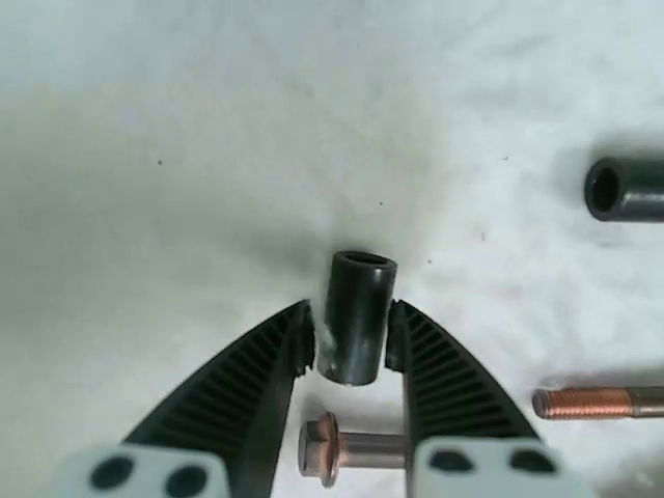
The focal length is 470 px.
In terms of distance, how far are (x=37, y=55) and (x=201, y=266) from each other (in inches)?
2.62

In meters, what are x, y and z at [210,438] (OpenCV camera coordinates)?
(-0.024, 0.034, 0.085)

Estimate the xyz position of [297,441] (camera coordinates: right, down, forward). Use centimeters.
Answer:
(-1.4, 5.8, 14.3)

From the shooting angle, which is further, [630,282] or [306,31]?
[630,282]

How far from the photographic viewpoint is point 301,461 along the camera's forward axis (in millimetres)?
135

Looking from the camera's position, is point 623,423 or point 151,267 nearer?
point 151,267

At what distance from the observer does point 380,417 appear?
144 mm

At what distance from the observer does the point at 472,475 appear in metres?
0.07

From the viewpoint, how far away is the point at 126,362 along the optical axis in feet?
0.44

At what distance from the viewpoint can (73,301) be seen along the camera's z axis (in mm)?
130

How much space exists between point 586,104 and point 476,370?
0.272ft

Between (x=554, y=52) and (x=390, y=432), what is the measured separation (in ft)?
0.39

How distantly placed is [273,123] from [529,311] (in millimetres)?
93

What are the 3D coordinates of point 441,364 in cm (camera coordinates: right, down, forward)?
(2.2, 2.5, 10.3)

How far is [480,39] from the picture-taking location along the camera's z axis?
12.5 centimetres

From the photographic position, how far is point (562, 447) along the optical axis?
0.15 metres

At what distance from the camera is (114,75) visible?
12.0 centimetres

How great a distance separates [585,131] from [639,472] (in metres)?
0.12

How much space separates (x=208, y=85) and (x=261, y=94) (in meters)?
0.01

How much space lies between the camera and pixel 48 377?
0.438 ft

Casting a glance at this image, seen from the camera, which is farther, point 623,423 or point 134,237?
point 623,423
